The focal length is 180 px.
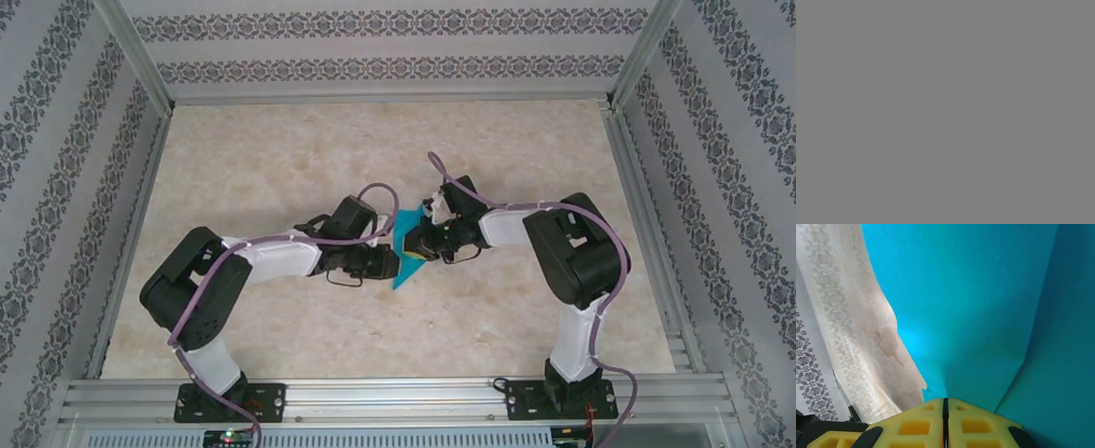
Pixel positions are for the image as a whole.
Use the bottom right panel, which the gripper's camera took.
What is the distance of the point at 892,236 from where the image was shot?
85 millimetres

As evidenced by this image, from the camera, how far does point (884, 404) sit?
207mm

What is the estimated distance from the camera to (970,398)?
0.269ft

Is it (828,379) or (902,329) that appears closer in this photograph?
(902,329)

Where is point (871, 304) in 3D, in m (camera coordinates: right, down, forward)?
(-0.058, -0.027, 0.144)

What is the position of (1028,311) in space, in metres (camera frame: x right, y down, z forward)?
(0.023, -0.007, 0.051)

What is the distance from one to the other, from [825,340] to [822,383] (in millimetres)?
199

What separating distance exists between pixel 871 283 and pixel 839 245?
0.068m

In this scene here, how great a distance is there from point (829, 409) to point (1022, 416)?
801mm

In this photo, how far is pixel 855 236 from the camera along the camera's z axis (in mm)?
129

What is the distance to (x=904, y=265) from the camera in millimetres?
85

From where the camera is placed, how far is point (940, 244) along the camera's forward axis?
65mm

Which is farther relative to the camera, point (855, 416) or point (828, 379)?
point (828, 379)

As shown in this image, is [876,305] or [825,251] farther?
[825,251]

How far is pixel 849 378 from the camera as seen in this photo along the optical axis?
37.0 centimetres

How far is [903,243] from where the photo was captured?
8.0 cm

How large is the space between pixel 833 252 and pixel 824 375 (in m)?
0.583
